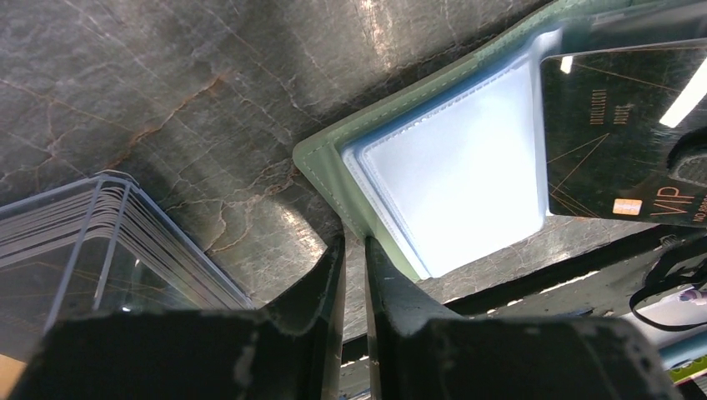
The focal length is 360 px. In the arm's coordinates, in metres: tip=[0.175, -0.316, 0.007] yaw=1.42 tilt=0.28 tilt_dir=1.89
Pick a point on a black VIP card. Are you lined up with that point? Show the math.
Black VIP card: at (624, 102)
Where the gripper would land: (353, 242)
Offset right in the picture ≈ 0.077 m
Offset up in the picture ≈ 0.065 m
Picture right, in the arm's axes = (cos(yaw), sin(yaw)) = (cos(1.42), sin(1.42)) = (0.150, 0.989)
Picture up, in the arm's axes = (-sin(yaw), cos(yaw)) = (-0.989, 0.150)
Move = offset right · picture right + offset up · picture up = 0.077 · (0.150, 0.989) + 0.065 · (-0.989, 0.150) = (-0.053, 0.086) m
Target = tip + move = (0.175, -0.316) + (-0.053, 0.086) = (0.122, -0.230) m
Length of the move = √((-0.053)² + 0.086²) = 0.101 m
Lined up (within 0.02 m)? 0.101 ≥ 0.02, so no
